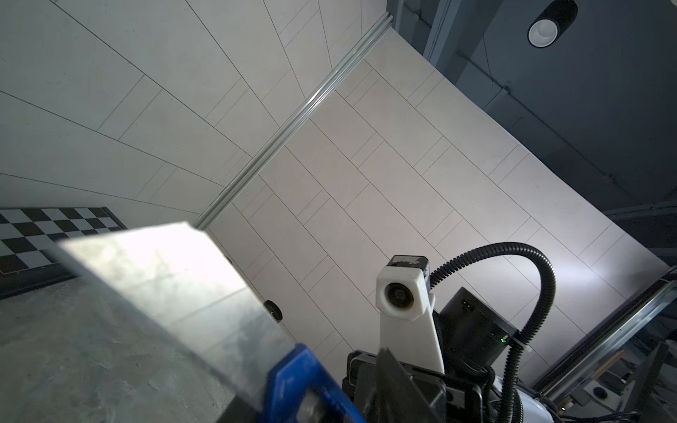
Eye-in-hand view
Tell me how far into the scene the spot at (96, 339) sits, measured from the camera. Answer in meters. That's 0.376 meters.
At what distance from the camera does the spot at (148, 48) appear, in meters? Somewhere near 0.389 meters.
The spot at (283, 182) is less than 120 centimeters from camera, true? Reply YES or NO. YES
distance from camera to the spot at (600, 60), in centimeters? Around 177.1 centimeters.
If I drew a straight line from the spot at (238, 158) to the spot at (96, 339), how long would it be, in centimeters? The distance is about 53.1 centimeters.
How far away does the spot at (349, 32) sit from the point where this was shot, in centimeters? Looks like 68.7 centimeters.
